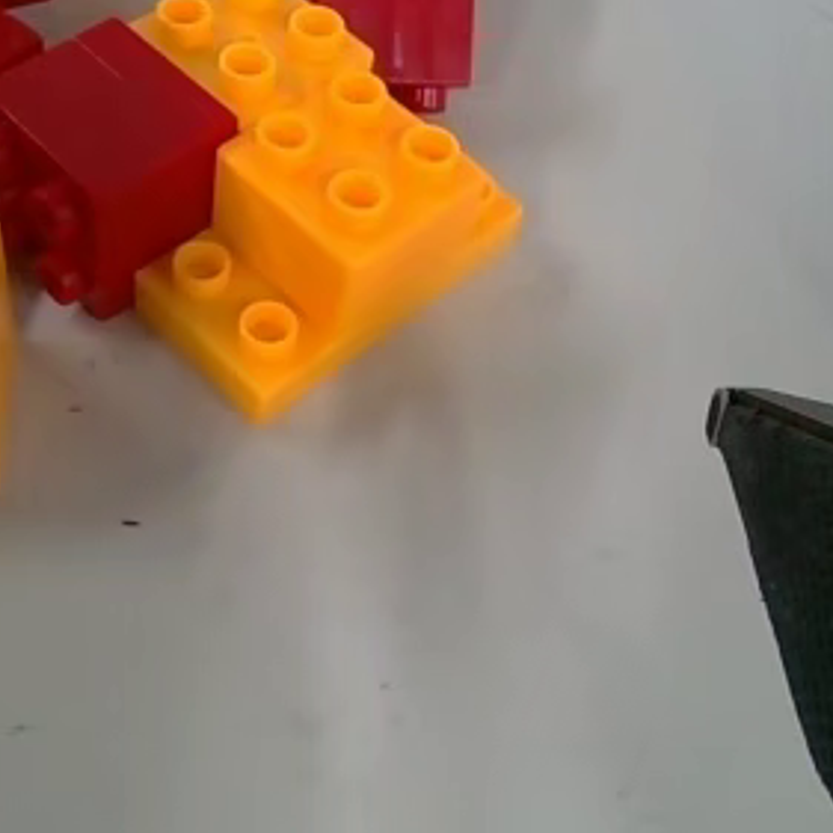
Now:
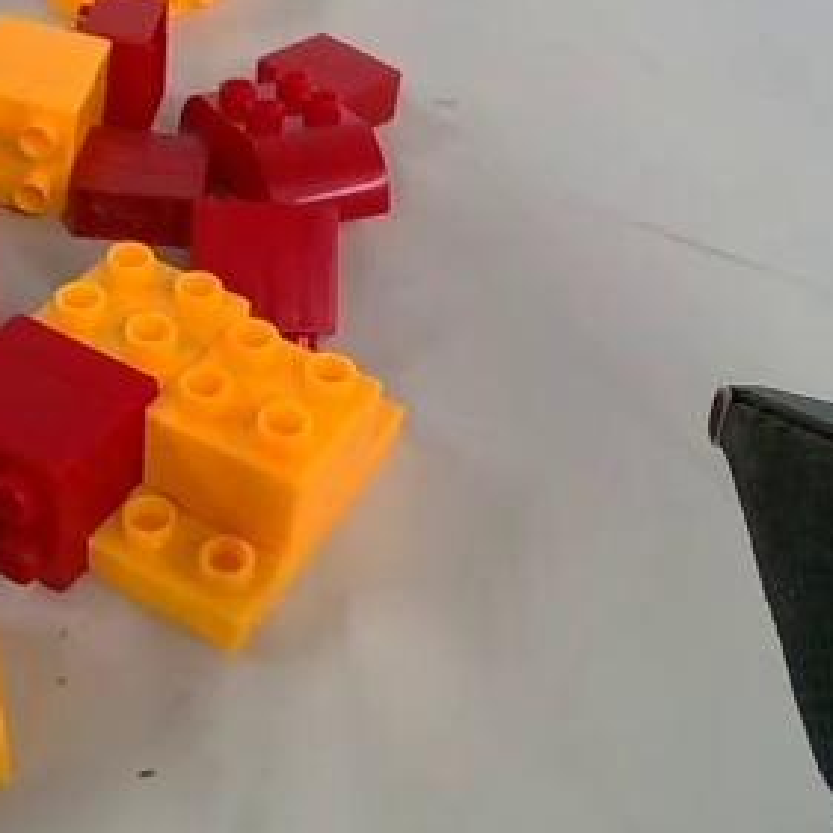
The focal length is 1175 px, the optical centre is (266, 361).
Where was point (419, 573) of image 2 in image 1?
[483, 389]
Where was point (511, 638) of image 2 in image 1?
[559, 482]
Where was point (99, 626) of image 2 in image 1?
[128, 364]
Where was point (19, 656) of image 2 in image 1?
[41, 375]
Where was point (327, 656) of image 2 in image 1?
[354, 451]
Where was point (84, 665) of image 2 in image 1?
[102, 399]
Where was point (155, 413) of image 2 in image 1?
[226, 155]
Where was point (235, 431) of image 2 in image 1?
[304, 192]
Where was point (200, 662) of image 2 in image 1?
[220, 425]
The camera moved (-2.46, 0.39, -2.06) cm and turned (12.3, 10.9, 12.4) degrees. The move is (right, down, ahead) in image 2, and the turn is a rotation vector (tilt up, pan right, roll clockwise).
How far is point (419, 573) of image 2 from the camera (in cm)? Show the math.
In image 1: (483, 389)
Lens distortion: small
Without the rotation = (483, 389) rotated by (-12.3, -10.9, -12.4) degrees = (289, 619)
Parallax in x = 289 - 419 = -130 px
Pixels from centre = 289 - 266 = 23 px
Depth = (focal length * move right - pixels from centre * move ahead) / parallax = (1175 * (-2.46) - 23 * (-2.06)) / (-130) = (-2890.5 - (-47.38)) / (-130) = -2843.12 / (-130) = 21.9 cm
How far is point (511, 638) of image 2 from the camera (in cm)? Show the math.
In image 1: (559, 482)
Lens distortion: small
Without the rotation = (559, 482) rotated by (-12.3, -10.9, -12.4) degrees = (384, 694)
Parallax in x = 384 - 511 = -127 px
Pixels from centre = 384 - 266 = 118 px
Depth = (focal length * move right - pixels from centre * move ahead) / parallax = (1175 * (-2.46) - 118 * (-2.06)) / (-127) = (-2890.5 - (-243.08)) / (-127) = -2647.42 / (-127) = 20.8 cm
